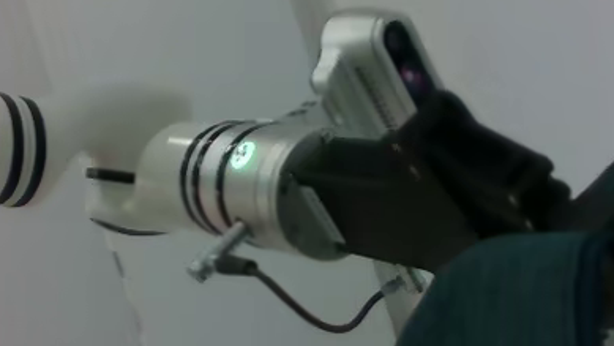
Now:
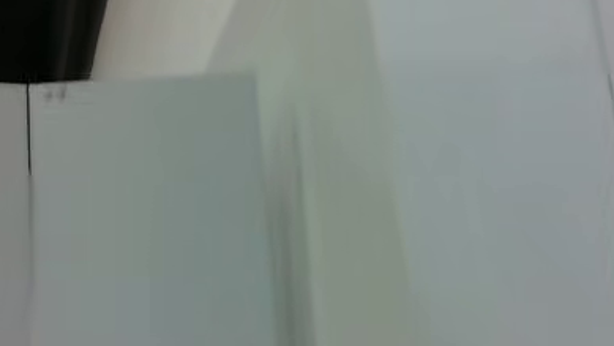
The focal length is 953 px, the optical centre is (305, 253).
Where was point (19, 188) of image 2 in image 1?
out of view
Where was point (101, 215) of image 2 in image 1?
out of view
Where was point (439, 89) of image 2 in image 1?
out of view
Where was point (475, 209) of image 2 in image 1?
out of view
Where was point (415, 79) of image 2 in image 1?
out of view
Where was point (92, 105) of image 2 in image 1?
out of view
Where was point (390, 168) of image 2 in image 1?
out of view
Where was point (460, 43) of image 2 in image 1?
out of view
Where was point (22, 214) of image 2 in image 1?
out of view
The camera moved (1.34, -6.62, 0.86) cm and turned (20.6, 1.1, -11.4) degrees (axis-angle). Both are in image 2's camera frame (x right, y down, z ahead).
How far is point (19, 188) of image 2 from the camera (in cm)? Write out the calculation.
Same point in image 1: out of view, so can't triangulate
Estimated depth ≈ 129.9 cm
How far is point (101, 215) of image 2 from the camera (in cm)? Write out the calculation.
Same point in image 1: out of view, so can't triangulate
Estimated depth ≈ 128.9 cm
